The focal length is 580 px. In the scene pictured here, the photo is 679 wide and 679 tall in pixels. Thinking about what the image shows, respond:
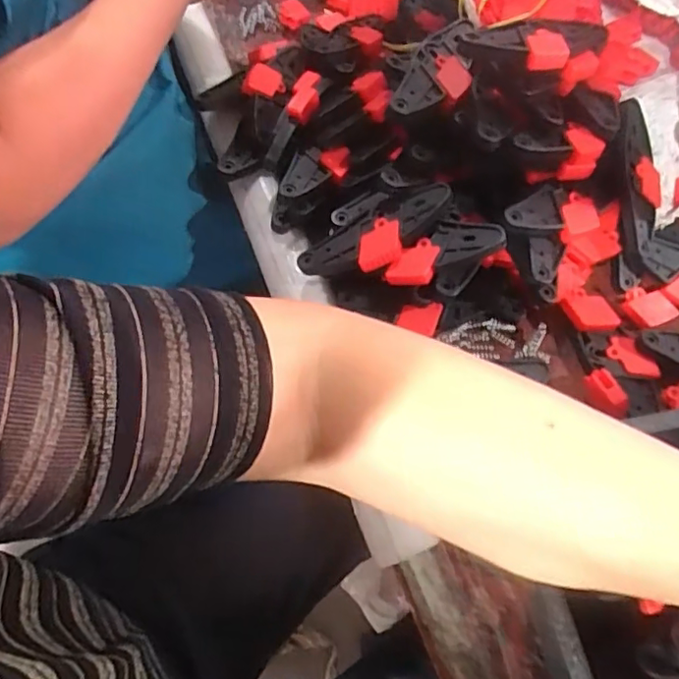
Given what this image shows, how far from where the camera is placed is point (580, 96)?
424 mm

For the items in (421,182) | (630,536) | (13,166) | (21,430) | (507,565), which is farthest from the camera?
(421,182)

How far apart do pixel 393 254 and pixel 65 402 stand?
0.28 metres

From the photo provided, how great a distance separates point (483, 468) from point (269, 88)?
41.1 cm

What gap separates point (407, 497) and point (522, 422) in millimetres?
56

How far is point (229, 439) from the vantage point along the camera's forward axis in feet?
0.74

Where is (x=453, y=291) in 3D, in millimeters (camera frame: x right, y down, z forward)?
(86, -37, 424)

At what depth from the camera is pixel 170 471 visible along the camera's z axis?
8.67 inches

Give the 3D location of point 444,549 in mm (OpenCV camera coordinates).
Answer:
(72, 139, 393)

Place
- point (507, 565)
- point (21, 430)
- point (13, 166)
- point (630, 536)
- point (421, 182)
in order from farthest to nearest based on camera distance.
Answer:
point (421, 182), point (13, 166), point (507, 565), point (630, 536), point (21, 430)

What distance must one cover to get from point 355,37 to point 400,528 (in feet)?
1.47

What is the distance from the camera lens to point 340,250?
0.44m

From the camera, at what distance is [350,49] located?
0.53 m

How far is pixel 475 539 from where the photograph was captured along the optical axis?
240 millimetres

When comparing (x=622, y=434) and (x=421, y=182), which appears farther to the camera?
(x=421, y=182)

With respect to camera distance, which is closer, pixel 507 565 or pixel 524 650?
pixel 507 565

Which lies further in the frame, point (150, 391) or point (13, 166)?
point (13, 166)

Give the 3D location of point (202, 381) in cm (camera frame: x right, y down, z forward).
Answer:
(-4.9, 1.5, 21.8)

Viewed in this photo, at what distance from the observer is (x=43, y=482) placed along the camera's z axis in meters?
0.20

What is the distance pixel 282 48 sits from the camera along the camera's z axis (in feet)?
1.86

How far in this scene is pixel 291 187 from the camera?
45.7 centimetres

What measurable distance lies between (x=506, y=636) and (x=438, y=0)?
602 mm

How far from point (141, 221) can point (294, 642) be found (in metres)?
0.77
